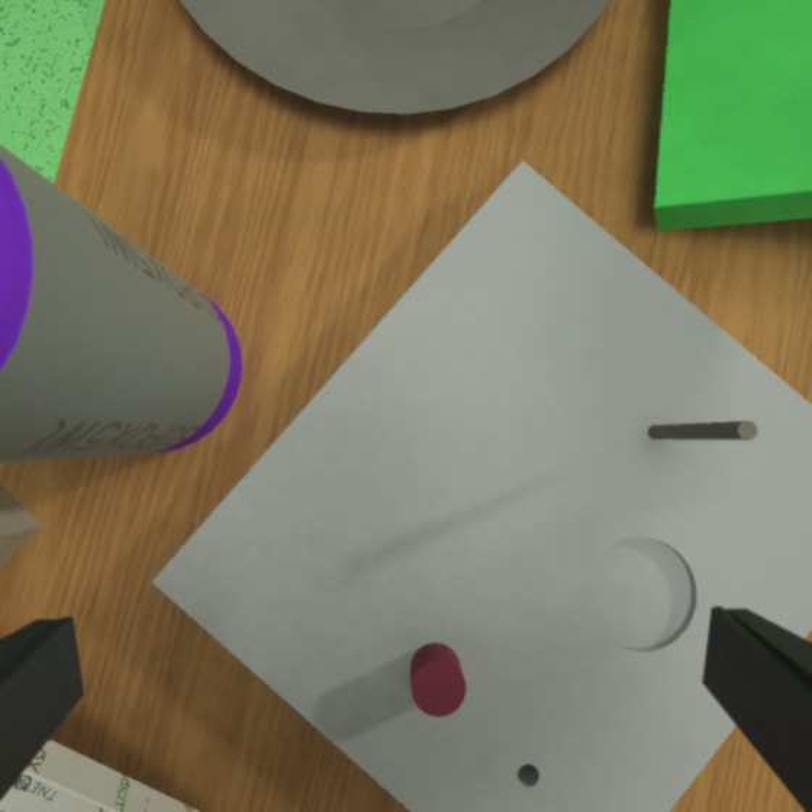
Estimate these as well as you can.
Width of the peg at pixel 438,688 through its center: 0.017 m
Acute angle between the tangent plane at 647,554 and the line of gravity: 90°
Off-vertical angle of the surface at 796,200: 0°
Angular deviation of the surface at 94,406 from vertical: 0°
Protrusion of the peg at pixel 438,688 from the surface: 0.014 m
